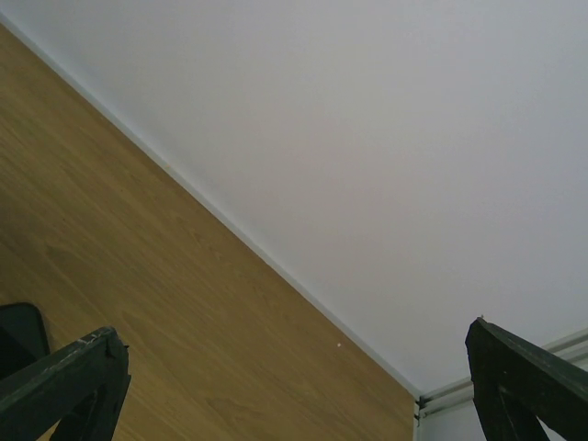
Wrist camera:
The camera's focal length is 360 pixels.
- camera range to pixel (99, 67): 565 mm
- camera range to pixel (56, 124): 503 mm
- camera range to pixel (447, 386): 637 mm
